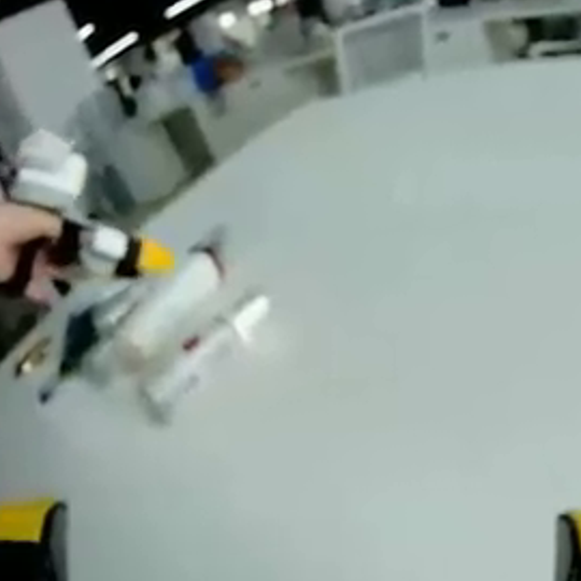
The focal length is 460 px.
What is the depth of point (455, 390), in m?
0.242
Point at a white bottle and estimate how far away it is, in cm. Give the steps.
Pixel: (227, 334)
Opposite edges: (149, 404), (265, 294)
Size in the image = sqrt((265 - 149)^2 + (404 - 294)^2) = 160 px
True size: about 12.1 cm
Depth = focal length * true size / size in the image = 460 * 12.1 / 160 = 34.8 cm
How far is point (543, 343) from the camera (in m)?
0.241
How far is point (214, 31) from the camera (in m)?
4.489
